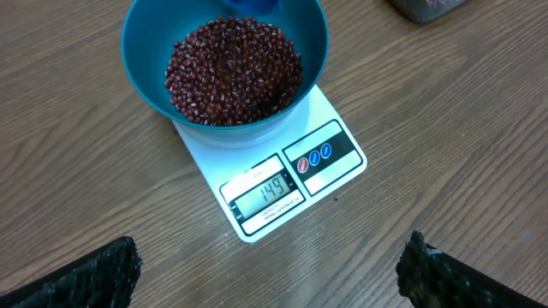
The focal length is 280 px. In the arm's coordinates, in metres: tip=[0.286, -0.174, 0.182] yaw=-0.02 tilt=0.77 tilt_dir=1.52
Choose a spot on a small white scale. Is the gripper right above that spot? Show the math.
Small white scale: pixel (333, 113)
Spot straight below the gripper: (267, 247)
Error right in the picture ≈ 0.068 m
Error up in the picture ≈ 0.137 m
Picture right, in the arm's axes = (cos(yaw), sin(yaw)) = (cos(-0.02), sin(-0.02)) = (1.000, -0.020)
Picture up, in the arm's axes = (-sin(yaw), cos(yaw)) = (0.020, 1.000)
Move = error right * picture right + error up * picture up = 0.068 * (1.000, -0.020) + 0.137 * (0.020, 1.000) = (0.071, 0.136) m
Target = tip + move = (0.286, -0.174) + (0.071, 0.136) = (0.357, -0.038) m
Length of the move = sqrt(0.071^2 + 0.136^2) = 0.153 m
Lined up (within 0.02 m)? 0.153 >= 0.02, so no
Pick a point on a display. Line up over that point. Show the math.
Display: pixel (267, 192)
Spot straight below the gripper: (267, 247)
Error right in the picture ≈ -0.001 m
Error up in the picture ≈ 0.052 m
Picture right, in the arm's axes = (cos(yaw), sin(yaw)) = (cos(-0.02), sin(-0.02)) = (1.000, -0.020)
Picture up, in the arm's axes = (-sin(yaw), cos(yaw)) = (0.020, 1.000)
Move = error right * picture right + error up * picture up = -0.001 * (1.000, -0.020) + 0.052 * (0.020, 1.000) = (0.000, 0.052) m
Target = tip + move = (0.286, -0.174) + (0.000, 0.052) = (0.286, -0.122) m
Length of the move = sqrt(0.000^2 + 0.052^2) = 0.052 m
Lined up before moving (within 0.02 m)? 0.052 >= 0.02, so no
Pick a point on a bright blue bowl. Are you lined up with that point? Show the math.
Bright blue bowl: pixel (141, 38)
Spot straight below the gripper: (267, 247)
Error right in the picture ≈ -0.112 m
Error up in the picture ≈ 0.172 m
Picture right, in the arm's axes = (cos(yaw), sin(yaw)) = (cos(-0.02), sin(-0.02)) = (1.000, -0.020)
Picture up, in the arm's axes = (-sin(yaw), cos(yaw)) = (0.020, 1.000)
Move = error right * picture right + error up * picture up = -0.112 * (1.000, -0.020) + 0.172 * (0.020, 1.000) = (-0.109, 0.174) m
Target = tip + move = (0.286, -0.174) + (-0.109, 0.174) = (0.177, 0.000) m
Length of the move = sqrt((-0.109)^2 + 0.174^2) = 0.205 m
Lined up (within 0.02 m)? 0.205 >= 0.02, so no
